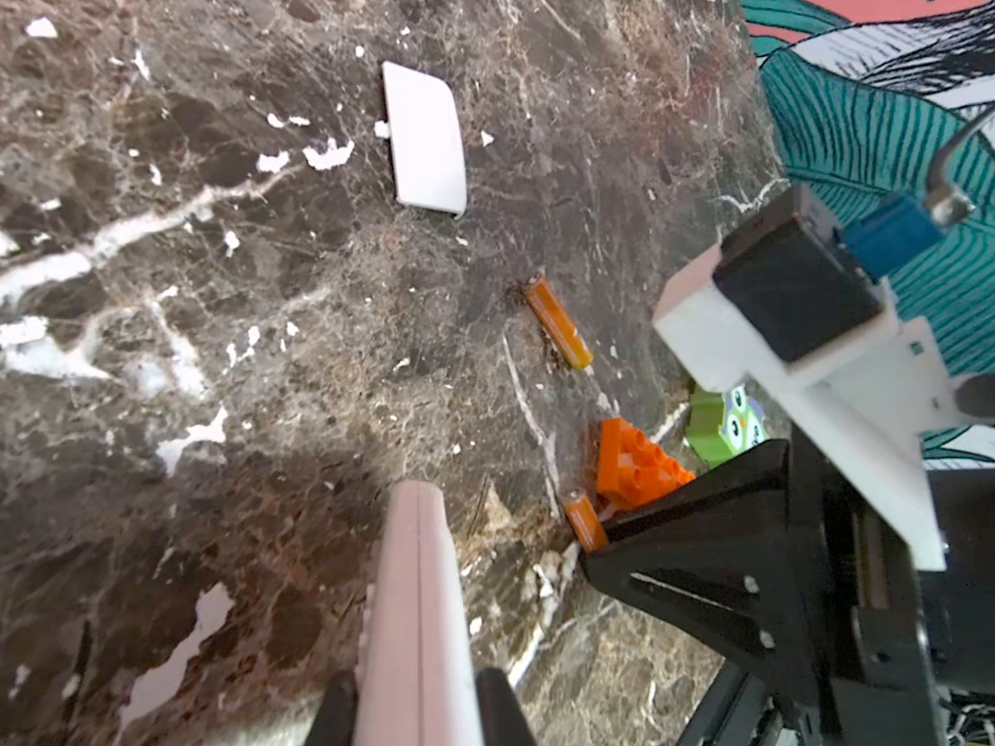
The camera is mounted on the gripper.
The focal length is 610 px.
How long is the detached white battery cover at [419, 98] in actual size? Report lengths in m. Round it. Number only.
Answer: 0.05
